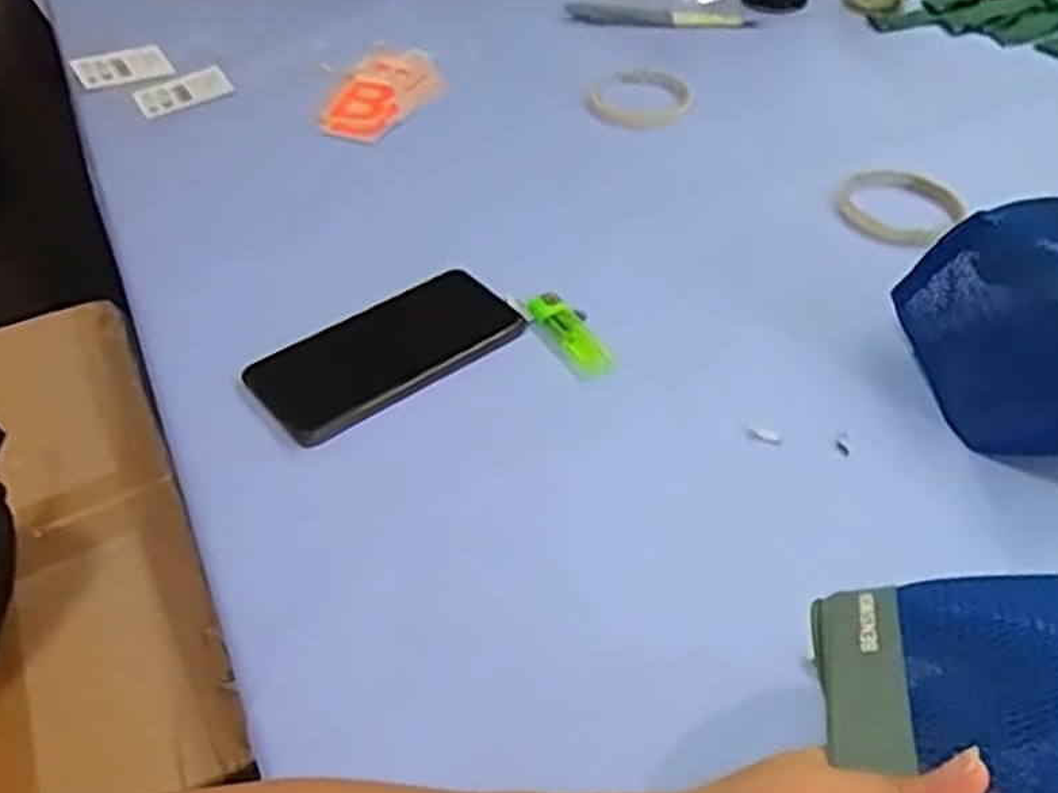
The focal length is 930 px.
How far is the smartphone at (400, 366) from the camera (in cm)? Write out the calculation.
Edges: (268, 415), (503, 298)
Actual size parallel to the image plane ~ 16.6 cm
Size in pixels = sqrt((503 - 268)**2 + (415 - 298)**2) = 263 px
Depth = focal length * actual size / size in pixels = 930 * 16.6 / 263 = 58.7 cm
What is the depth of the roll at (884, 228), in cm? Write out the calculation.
Edges: (834, 192), (965, 218)
Actual size parallel to the image plane ~ 10.0 cm
Size in pixels = sqrt((965 - 834)**2 + (218 - 192)**2) = 134 px
Depth = focal length * actual size / size in pixels = 930 * 10.0 / 134 = 69.4 cm
